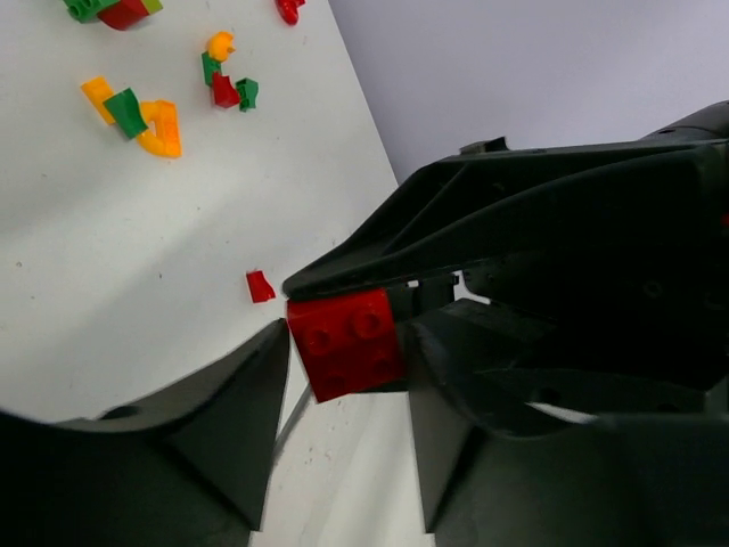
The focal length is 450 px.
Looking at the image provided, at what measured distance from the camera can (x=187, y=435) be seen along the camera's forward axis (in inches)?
2.65

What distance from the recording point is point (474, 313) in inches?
6.84

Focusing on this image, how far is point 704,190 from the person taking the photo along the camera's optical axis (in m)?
0.09

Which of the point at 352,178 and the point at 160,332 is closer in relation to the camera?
the point at 160,332

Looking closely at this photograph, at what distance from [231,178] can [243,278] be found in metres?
0.10

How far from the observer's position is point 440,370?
3.88 inches

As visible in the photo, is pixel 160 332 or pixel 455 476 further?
pixel 160 332

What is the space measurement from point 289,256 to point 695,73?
0.62 m

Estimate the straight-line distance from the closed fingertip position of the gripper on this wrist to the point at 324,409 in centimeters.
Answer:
41.8

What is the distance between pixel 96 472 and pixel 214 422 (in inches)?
1.17

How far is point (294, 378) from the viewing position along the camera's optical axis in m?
0.51

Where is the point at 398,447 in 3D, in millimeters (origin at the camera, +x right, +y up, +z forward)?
(56, -274, 712)

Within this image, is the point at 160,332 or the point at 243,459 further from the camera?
the point at 160,332

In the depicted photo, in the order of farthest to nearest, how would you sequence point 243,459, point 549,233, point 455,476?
point 549,233 → point 243,459 → point 455,476

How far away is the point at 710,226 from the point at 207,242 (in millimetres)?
394

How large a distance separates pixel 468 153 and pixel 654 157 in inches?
3.07

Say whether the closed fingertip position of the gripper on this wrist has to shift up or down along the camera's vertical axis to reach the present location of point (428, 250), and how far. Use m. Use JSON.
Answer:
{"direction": "up", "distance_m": 0.025}

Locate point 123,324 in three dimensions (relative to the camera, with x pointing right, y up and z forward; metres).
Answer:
(-0.183, -0.037, 0.339)

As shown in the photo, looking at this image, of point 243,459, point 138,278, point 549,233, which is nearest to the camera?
point 243,459

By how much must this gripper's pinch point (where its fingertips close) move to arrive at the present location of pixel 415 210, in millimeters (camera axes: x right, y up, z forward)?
(26, 43, 20)

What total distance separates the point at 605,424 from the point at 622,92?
783 mm

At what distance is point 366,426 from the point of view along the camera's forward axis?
63.4 cm

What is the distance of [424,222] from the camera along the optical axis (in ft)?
0.48

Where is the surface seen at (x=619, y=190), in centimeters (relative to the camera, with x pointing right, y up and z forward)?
(6.0, 2.0, 10.4)

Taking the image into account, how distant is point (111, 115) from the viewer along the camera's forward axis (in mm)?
343

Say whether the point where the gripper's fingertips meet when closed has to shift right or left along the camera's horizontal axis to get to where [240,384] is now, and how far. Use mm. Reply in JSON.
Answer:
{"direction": "left", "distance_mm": 20}

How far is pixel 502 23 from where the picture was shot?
0.66 meters
